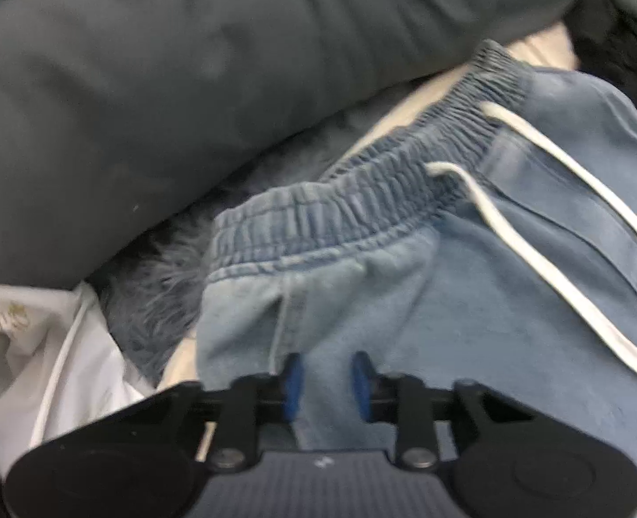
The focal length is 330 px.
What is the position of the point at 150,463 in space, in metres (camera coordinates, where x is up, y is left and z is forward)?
(-0.041, 0.035, 0.050)

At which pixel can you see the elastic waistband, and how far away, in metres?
(349, 203), 0.154 metres

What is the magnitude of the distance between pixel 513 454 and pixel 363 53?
230 mm

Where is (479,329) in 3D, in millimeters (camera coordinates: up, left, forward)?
(-36, -83, 152)

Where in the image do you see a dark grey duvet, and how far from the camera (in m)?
(149, 83), 0.123 m

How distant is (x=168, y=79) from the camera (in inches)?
5.01

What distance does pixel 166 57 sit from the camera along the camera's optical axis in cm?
12.0

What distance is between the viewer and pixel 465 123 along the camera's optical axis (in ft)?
0.633

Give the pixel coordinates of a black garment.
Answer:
[627,39]

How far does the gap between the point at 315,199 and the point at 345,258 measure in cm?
3.0

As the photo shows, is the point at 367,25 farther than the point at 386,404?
Yes

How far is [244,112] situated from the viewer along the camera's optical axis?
0.169 meters

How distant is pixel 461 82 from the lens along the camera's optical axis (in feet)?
0.723

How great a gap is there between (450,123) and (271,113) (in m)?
0.117

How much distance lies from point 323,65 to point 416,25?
90mm

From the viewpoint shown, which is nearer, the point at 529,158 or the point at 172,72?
the point at 172,72

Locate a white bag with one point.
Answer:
(39,348)

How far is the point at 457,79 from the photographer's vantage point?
0.835 ft

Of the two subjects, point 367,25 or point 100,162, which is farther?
point 367,25

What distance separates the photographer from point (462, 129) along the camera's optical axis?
0.191 m

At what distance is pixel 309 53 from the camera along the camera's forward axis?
0.553ft
